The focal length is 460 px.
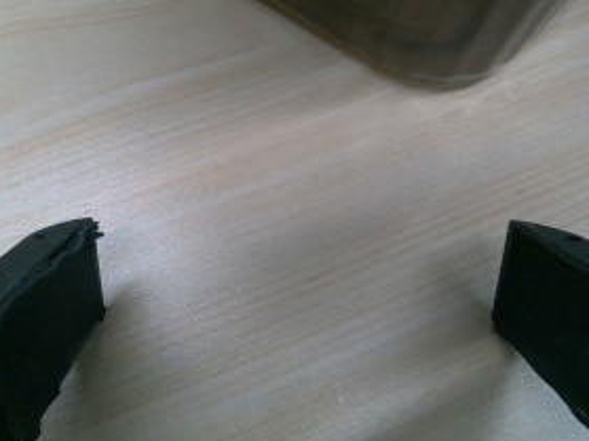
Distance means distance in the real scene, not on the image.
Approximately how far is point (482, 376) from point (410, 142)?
62 millimetres

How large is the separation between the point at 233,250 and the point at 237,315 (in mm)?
16

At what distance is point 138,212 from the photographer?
0.370 feet

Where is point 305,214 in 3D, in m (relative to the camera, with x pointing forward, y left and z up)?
(0.116, -0.002, 0.002)

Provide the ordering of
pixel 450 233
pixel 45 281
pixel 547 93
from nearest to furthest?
pixel 45 281
pixel 450 233
pixel 547 93

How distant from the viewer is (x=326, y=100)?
133 millimetres

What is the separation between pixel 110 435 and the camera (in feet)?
0.297

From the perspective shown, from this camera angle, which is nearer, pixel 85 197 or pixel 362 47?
pixel 85 197

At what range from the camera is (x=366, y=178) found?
12.2cm

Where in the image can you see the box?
(414, 20)

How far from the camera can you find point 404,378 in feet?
0.330

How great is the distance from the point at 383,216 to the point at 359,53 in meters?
0.056

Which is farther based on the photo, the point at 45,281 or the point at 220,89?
the point at 220,89

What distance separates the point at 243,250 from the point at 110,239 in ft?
0.107

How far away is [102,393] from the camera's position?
0.094 m

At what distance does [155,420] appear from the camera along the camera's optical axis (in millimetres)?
93

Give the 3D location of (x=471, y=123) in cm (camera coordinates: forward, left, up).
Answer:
(13.3, -5.0, 2.7)

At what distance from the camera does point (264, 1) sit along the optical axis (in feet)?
0.493
